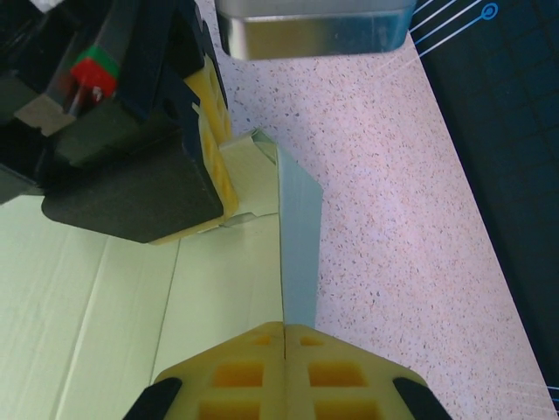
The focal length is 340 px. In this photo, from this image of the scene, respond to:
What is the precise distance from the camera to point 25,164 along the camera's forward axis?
7.3 centimetres

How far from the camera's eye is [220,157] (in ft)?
0.41

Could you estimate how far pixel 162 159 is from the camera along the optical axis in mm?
92

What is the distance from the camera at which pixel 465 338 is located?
0.37 meters

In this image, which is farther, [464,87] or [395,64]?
[464,87]

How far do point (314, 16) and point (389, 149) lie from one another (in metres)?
0.31

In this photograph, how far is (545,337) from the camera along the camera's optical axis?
1.529ft

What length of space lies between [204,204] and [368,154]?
0.852 ft

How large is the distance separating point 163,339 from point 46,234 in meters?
0.08

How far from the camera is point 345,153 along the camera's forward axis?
0.32 meters

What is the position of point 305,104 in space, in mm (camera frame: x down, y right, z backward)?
(-96, 22, -301)

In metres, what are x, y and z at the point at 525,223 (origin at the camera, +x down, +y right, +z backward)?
(0.013, 0.322, -0.446)

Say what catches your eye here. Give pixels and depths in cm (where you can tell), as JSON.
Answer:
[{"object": "box", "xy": [299, 236]}, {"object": "flat panels", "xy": [132, 297], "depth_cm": 18.3}]

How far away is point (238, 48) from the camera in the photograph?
79mm

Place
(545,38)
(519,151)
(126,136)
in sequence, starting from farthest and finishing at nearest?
(519,151)
(545,38)
(126,136)

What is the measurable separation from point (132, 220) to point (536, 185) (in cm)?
48.7

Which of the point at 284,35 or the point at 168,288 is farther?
the point at 168,288

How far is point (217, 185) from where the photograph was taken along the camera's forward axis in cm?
11.4
